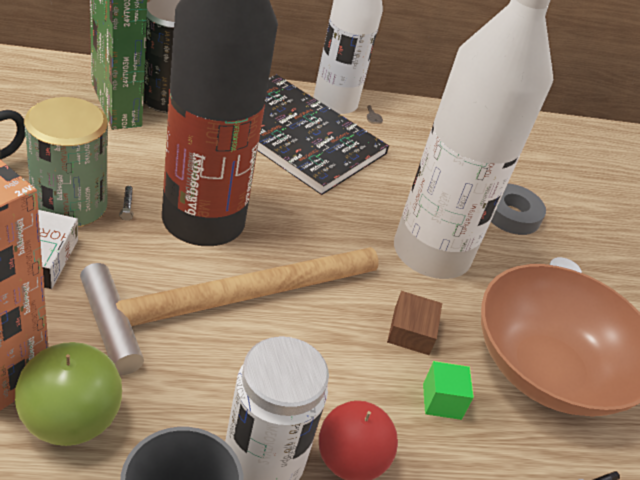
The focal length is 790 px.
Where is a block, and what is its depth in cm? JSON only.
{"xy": [415, 323], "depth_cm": 74.4}
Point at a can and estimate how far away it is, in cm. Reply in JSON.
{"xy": [68, 157], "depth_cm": 72.2}
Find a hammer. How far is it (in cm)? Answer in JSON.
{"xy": [201, 297], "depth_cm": 72.2}
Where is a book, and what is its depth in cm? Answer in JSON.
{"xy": [313, 138], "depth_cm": 94.9}
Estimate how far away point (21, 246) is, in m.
0.538
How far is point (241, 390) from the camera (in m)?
0.557
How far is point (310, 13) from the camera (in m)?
1.147
